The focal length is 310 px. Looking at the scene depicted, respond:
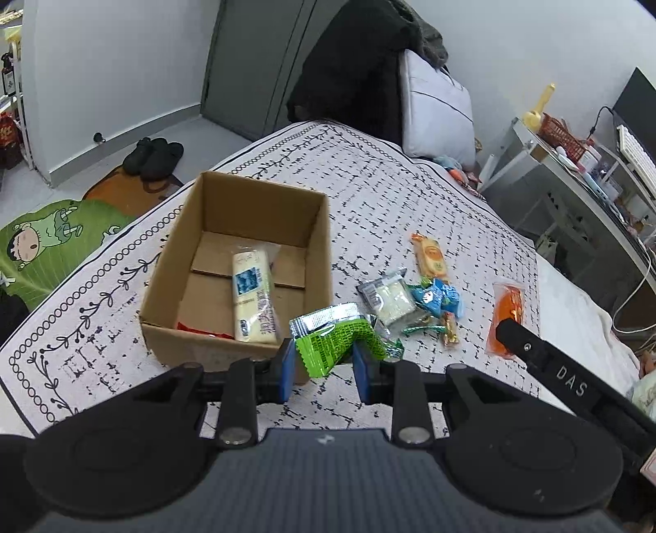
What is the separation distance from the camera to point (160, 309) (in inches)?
9.38

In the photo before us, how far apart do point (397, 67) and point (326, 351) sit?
704 mm

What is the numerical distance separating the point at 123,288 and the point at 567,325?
0.805 metres

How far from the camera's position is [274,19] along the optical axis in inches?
37.78

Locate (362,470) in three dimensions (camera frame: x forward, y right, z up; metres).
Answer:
(0.050, 0.007, -0.038)

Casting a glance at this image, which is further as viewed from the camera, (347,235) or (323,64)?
(323,64)

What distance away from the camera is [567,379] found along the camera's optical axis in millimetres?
99

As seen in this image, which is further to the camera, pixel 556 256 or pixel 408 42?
pixel 556 256

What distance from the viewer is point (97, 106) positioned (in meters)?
0.827

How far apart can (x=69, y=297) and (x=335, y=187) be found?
0.436m

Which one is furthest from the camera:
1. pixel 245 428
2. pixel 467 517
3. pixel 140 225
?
pixel 140 225

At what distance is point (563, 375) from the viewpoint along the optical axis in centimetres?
10.2

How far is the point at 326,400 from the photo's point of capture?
0.292m

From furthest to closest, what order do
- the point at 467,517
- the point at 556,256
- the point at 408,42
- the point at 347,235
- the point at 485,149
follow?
the point at 485,149 → the point at 556,256 → the point at 408,42 → the point at 347,235 → the point at 467,517

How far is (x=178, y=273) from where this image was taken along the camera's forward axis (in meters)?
0.288

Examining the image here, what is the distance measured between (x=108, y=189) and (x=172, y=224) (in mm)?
864

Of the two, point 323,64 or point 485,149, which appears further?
point 485,149

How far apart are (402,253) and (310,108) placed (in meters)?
0.430

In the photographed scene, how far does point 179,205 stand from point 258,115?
112.5 centimetres

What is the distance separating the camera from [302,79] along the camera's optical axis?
61.4 cm

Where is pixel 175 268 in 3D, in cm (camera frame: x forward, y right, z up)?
(27.5, -14.7, 0.5)

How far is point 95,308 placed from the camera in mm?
265

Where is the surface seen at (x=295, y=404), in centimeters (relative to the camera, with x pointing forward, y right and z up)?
(28.2, -2.9, -13.0)
